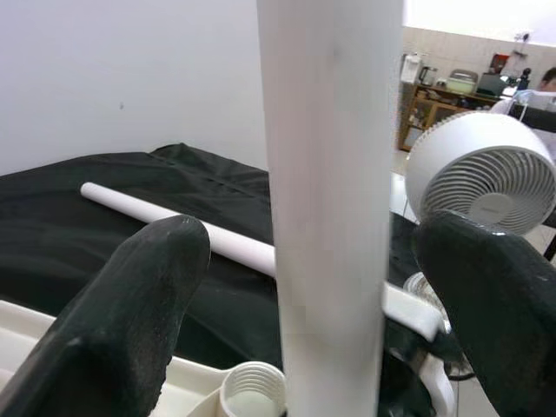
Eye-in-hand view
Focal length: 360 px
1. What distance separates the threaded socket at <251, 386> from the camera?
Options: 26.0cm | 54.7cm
26.0cm
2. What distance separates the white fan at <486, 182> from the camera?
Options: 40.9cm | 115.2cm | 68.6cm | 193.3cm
68.6cm
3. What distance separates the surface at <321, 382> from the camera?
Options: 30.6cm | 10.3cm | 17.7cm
10.3cm
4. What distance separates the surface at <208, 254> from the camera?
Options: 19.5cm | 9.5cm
9.5cm
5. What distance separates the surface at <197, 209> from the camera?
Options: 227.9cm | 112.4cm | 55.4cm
55.4cm
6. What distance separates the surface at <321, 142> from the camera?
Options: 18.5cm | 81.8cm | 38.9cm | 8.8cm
8.8cm
